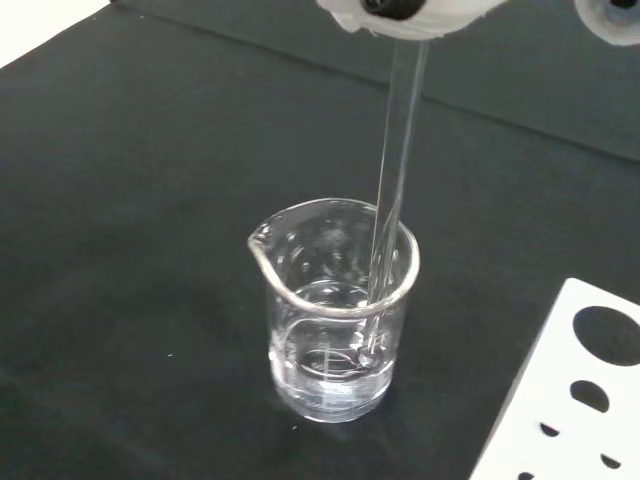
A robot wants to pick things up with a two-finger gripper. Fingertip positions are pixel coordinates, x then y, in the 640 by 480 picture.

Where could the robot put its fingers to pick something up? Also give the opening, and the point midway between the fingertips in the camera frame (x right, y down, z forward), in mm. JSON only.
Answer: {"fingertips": [[233, 281], [427, 295]], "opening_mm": 90, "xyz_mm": [3, 22, 283]}

